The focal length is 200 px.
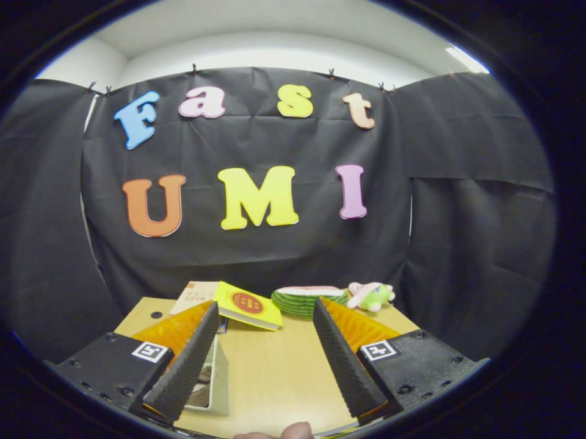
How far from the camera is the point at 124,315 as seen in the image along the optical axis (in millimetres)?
680

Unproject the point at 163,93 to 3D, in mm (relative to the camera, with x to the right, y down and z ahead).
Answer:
(-602, -736, 606)

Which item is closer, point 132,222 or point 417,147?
point 132,222

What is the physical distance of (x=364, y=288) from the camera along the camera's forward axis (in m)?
0.73

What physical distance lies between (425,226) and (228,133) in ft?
3.69

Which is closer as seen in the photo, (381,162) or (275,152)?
(275,152)

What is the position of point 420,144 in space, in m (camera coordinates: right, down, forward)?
(0.731, -0.472, 0.838)

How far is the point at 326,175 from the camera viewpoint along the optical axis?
884 millimetres

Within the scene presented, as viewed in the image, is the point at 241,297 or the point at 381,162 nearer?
the point at 241,297

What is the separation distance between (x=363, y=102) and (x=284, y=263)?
109.0cm

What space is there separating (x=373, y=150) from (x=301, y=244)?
2.204 ft

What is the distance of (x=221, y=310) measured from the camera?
1.723ft

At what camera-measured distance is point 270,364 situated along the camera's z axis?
0.41 meters

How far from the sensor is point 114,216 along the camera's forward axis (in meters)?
0.62

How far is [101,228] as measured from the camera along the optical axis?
0.60 meters

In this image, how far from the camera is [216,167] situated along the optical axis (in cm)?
75.3

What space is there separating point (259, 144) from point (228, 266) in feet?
2.08

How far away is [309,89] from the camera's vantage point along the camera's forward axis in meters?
0.81

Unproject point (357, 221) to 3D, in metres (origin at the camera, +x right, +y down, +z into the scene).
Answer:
(0.324, 0.011, 0.950)

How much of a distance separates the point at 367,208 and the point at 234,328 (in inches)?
34.08

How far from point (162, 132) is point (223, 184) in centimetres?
42.3
